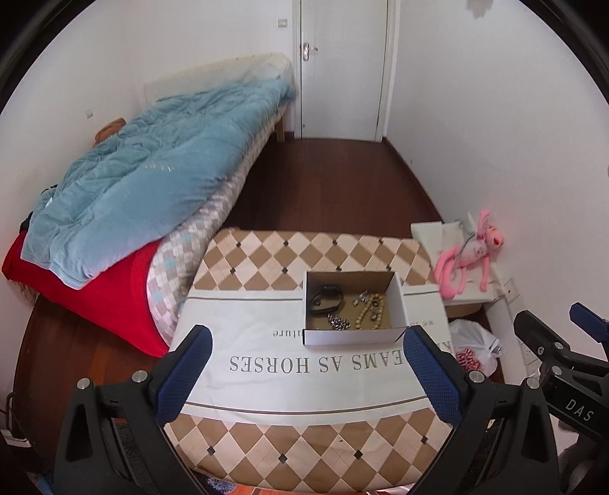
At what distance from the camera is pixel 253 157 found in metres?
1.030

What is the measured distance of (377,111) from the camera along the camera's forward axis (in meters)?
1.955

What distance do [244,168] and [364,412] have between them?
929 mm

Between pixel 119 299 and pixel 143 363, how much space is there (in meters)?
0.487

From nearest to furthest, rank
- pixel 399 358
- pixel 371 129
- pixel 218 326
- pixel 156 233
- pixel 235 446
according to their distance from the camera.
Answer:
1. pixel 235 446
2. pixel 399 358
3. pixel 218 326
4. pixel 156 233
5. pixel 371 129

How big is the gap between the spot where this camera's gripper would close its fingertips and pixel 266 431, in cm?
30.5

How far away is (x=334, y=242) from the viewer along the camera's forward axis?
1.904 feet

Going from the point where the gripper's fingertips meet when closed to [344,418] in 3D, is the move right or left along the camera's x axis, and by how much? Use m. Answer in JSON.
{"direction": "right", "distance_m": 0.064}

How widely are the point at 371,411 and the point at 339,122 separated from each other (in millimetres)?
2436

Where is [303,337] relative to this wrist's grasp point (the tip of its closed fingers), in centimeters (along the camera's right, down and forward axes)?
(-0.4, 10.2, 25.9)

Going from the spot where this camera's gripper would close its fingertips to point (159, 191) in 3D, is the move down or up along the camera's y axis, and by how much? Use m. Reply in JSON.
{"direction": "up", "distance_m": 0.207}

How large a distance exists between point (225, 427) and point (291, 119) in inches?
96.70

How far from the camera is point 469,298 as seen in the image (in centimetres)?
73.4

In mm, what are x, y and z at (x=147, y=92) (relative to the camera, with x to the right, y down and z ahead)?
(-1700, -1787, 1588)

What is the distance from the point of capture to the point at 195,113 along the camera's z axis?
1.337 metres

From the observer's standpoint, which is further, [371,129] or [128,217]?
[371,129]

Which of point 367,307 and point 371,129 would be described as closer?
point 367,307

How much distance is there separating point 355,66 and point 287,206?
1611 millimetres

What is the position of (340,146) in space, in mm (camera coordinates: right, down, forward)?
(340, -1103, 2090)

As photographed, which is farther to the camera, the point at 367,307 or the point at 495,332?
the point at 495,332

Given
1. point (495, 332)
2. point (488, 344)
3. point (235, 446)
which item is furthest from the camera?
point (495, 332)

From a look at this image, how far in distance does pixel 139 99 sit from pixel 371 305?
2.948 meters

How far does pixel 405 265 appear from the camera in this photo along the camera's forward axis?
533mm

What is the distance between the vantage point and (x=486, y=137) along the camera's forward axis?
712 mm

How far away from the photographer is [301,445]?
28.5cm

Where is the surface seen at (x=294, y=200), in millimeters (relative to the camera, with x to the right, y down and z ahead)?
(-75, -369, 1456)

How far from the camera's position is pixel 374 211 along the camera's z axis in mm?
1407
